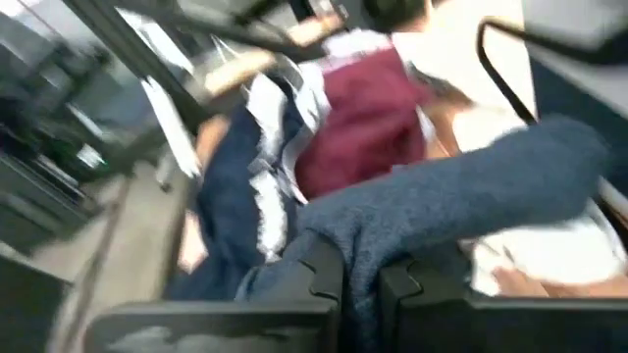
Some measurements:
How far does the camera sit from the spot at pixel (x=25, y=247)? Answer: Looks like 237.2cm.
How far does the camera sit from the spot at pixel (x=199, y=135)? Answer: Looks like 57.4cm.
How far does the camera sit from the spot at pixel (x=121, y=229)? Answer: Looks like 221.4cm.
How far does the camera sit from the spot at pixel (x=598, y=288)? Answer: Looks like 19.5cm.
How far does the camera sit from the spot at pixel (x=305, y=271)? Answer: Looks like 6.8cm.
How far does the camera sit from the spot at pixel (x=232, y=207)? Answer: Looks like 34.2cm.
